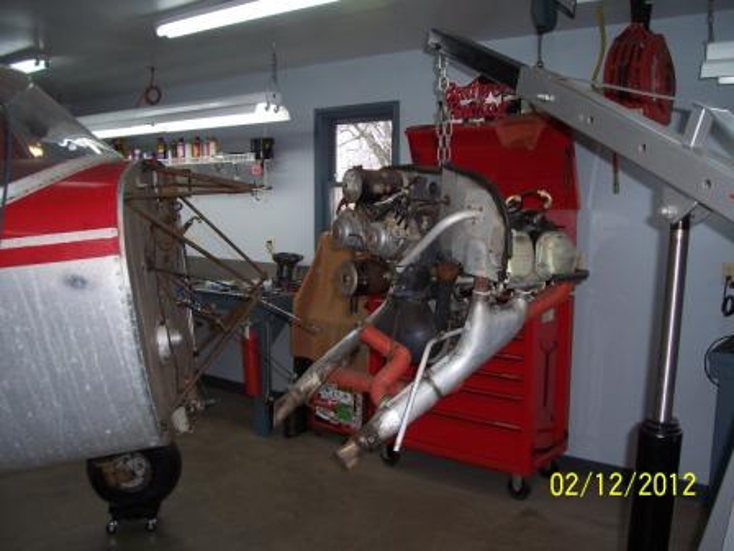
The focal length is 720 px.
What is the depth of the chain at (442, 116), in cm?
240.0
